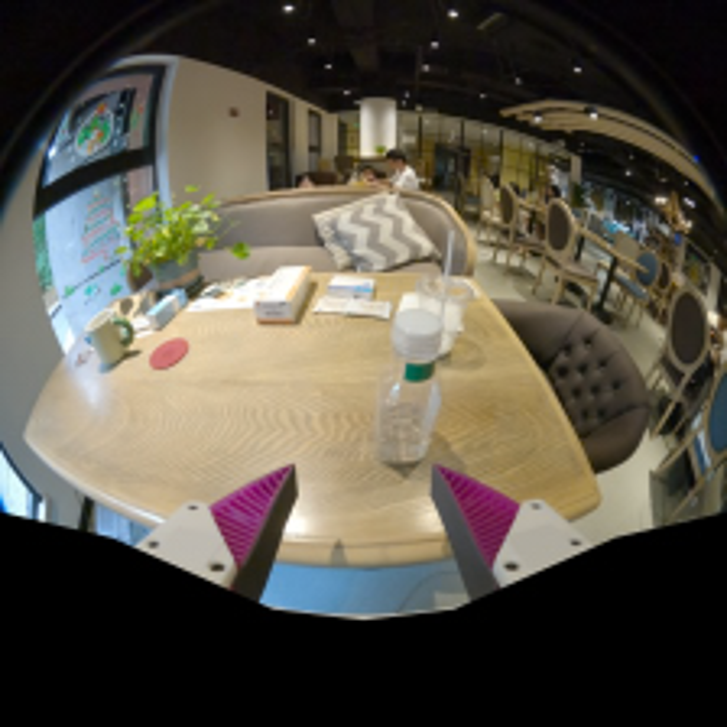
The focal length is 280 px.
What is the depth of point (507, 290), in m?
2.330
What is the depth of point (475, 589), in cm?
6.8
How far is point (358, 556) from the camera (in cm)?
21.6
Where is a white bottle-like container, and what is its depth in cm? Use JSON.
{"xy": [410, 397], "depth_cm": 24.1}
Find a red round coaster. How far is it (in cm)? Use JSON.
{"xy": [167, 355], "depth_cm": 43.2}
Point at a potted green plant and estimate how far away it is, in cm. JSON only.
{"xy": [167, 241], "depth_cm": 48.6}
